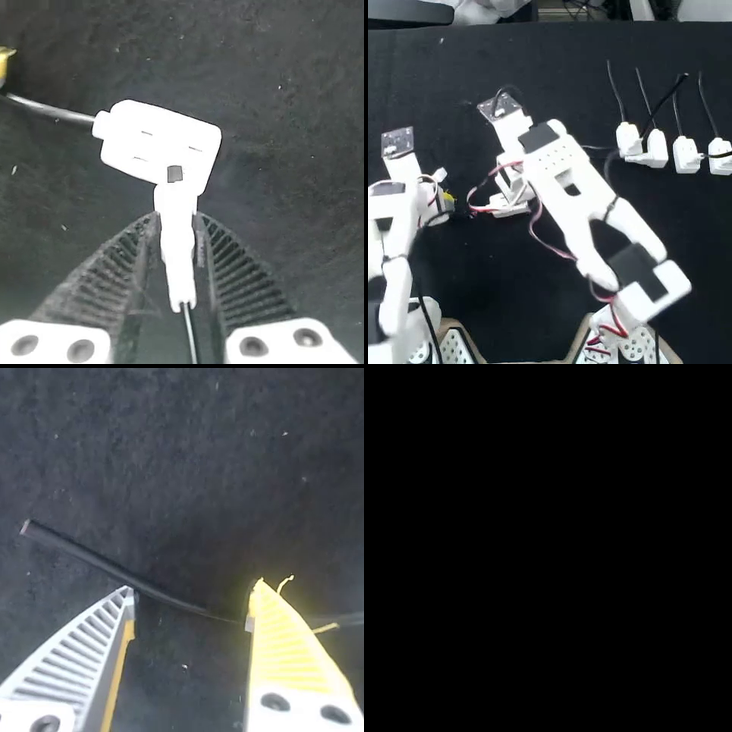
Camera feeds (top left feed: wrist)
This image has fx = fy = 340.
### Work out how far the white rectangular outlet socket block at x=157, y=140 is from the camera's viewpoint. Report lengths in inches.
Close to 6.0 inches.

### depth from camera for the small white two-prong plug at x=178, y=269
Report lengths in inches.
It's about 4.6 inches away.

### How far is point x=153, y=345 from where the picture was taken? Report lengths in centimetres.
Approximately 21.4 centimetres.

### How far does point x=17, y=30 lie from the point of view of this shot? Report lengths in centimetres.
Depth: 15.4 centimetres.

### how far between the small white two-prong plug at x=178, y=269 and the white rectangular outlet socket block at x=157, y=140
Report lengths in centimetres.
5.9 centimetres or so.

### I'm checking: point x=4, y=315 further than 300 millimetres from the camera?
no

